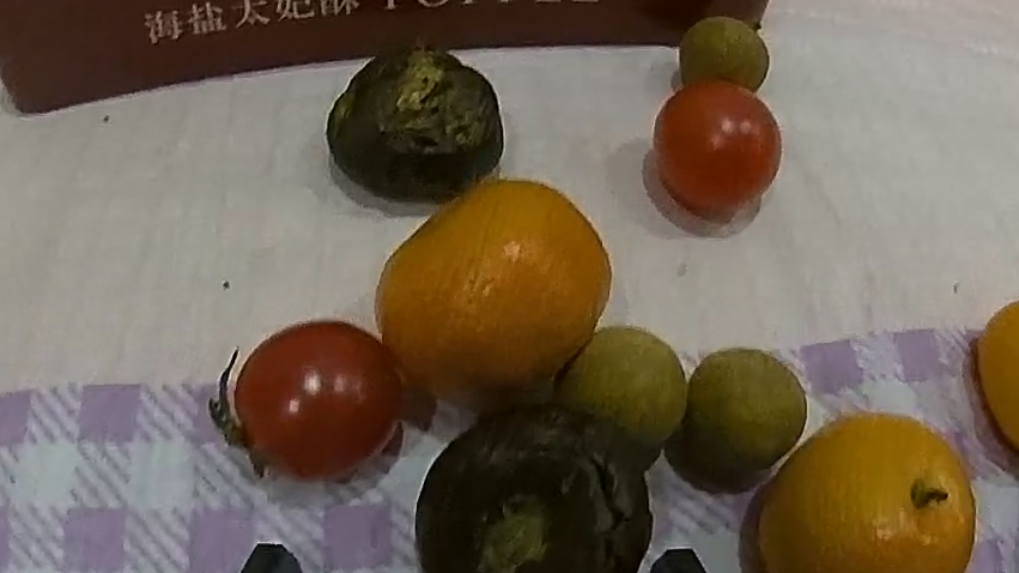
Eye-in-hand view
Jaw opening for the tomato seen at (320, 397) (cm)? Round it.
Around 3 cm, I'd say.
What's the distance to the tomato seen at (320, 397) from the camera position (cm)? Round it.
12 cm.
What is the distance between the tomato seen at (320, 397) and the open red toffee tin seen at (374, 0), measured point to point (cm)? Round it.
Estimated: 11 cm.
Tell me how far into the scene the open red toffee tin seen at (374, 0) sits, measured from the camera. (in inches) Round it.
That's 7 in.
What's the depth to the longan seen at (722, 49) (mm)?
Around 172 mm.
